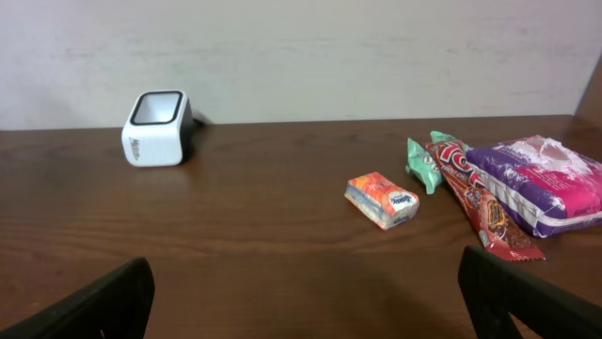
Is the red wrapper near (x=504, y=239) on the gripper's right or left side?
Right.

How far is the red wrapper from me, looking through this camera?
30.9 centimeters.

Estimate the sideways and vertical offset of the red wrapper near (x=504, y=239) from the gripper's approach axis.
Right: 21.0 centimeters, down: 12.4 centimeters.

